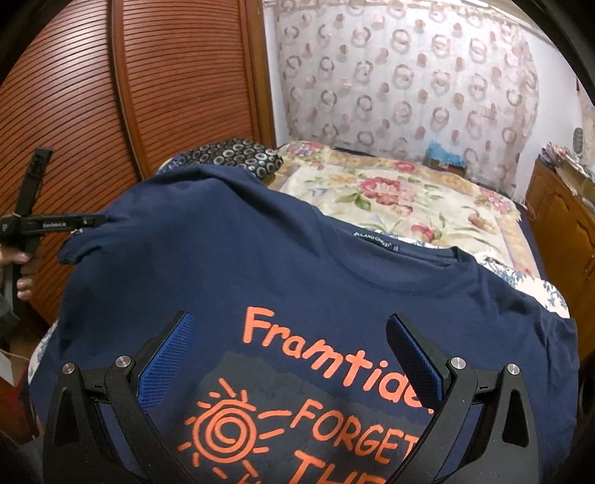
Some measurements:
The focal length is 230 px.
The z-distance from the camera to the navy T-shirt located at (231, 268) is 0.228 m.
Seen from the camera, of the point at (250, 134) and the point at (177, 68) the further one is the point at (250, 134).
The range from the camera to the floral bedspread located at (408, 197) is 0.869 m.
